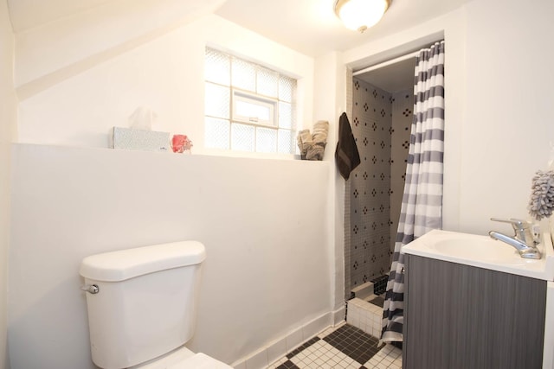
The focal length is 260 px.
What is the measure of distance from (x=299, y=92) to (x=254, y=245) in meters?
1.26

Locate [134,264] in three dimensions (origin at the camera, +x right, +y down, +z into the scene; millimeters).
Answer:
(-499, 279, 909)

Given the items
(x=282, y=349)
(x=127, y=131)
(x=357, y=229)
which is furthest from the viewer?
(x=357, y=229)

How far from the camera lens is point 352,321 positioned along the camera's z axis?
204cm

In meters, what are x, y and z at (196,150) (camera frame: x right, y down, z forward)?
(-0.46, -0.19, 1.46)

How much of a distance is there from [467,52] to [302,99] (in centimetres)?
106

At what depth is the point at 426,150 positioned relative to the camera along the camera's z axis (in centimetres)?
164

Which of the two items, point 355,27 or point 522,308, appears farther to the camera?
point 355,27

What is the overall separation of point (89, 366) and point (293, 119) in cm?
184

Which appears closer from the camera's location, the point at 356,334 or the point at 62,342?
the point at 62,342

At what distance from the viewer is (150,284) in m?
0.95

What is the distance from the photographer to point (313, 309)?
6.21 ft

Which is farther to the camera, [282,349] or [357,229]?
[357,229]

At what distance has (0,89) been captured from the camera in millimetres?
730

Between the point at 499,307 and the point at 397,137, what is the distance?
2068mm

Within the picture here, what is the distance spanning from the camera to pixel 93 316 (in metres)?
0.91

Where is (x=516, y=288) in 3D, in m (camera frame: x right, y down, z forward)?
(0.88, 0.38, 0.95)

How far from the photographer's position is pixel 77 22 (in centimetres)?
101

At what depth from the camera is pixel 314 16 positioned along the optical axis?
154cm

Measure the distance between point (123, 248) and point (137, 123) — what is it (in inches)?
22.0

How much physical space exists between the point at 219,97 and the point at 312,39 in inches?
30.8

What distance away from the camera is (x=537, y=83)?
4.19 ft

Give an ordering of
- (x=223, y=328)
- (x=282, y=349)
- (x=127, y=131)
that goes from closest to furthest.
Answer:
(x=127, y=131)
(x=223, y=328)
(x=282, y=349)
